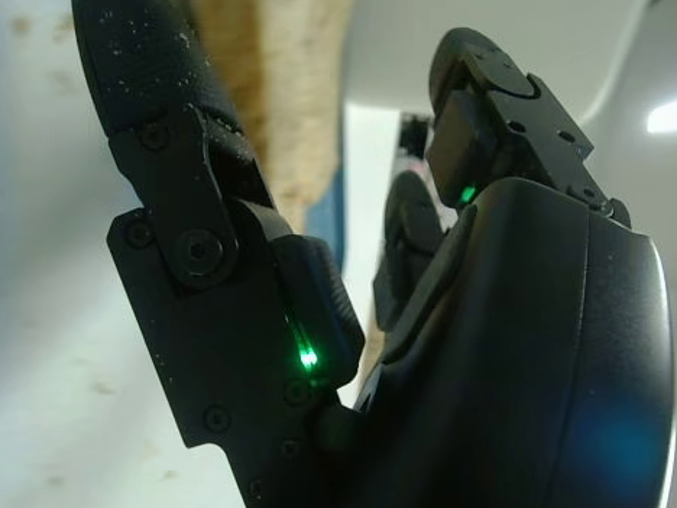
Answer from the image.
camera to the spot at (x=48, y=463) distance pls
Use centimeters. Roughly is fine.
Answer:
11 centimeters
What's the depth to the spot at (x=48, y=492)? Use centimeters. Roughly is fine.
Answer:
11 centimeters
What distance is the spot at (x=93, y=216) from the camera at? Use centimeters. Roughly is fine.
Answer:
11 centimeters
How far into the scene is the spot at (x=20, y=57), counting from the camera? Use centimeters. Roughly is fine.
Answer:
9 centimeters
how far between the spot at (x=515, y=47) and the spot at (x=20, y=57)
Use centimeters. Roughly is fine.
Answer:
24 centimeters
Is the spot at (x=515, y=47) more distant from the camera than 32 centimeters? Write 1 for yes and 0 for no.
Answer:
0
